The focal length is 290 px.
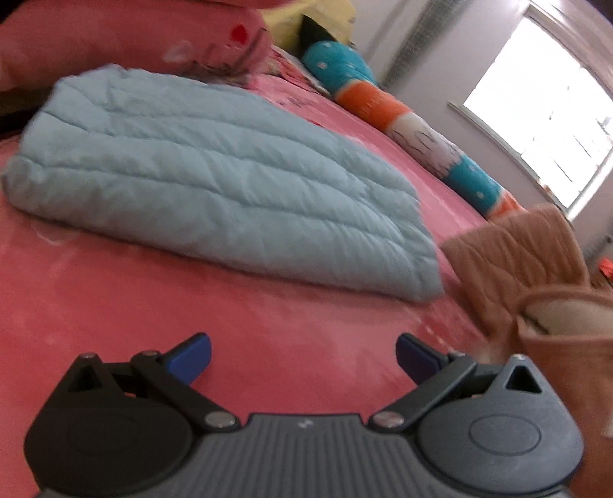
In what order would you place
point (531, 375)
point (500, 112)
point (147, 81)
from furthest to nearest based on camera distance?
point (500, 112)
point (147, 81)
point (531, 375)

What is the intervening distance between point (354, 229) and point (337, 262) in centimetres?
3.1

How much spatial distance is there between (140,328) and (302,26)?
132.1cm

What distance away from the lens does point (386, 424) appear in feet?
0.197

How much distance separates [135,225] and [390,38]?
2.338 m

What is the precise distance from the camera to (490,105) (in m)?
1.595

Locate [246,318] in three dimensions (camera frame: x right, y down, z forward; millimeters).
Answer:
(-37, 31, 177)

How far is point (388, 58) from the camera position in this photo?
65.12 inches

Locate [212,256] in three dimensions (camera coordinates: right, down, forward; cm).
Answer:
(-6.0, -0.9, 18.0)

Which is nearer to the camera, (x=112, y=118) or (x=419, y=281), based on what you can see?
(x=112, y=118)

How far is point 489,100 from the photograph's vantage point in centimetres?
157.4

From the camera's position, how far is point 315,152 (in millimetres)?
240

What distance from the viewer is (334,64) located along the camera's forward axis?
84.3 centimetres

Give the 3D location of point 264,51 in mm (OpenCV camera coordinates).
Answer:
(-77, -416, 424)

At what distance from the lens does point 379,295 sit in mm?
261

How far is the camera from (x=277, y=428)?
59 mm

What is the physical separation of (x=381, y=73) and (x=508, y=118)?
106.6cm

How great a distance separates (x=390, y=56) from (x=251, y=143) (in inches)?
86.23

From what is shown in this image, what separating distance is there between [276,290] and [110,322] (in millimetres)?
116

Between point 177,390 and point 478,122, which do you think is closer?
point 177,390

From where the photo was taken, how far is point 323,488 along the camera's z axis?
0.138 feet

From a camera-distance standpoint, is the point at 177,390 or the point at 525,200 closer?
the point at 177,390

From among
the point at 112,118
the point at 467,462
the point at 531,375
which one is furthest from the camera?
the point at 112,118
